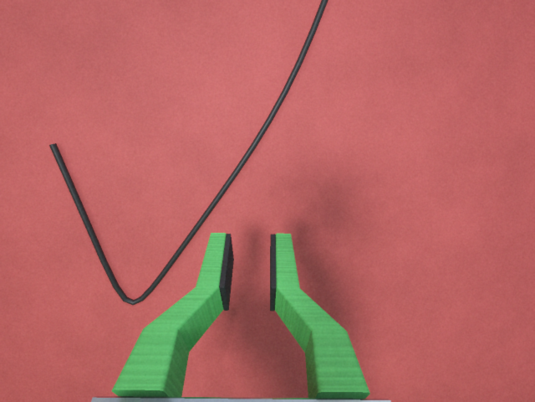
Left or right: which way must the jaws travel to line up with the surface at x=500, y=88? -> right
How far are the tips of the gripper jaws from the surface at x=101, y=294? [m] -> 0.120 m
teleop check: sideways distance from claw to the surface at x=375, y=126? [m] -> 0.072 m to the right
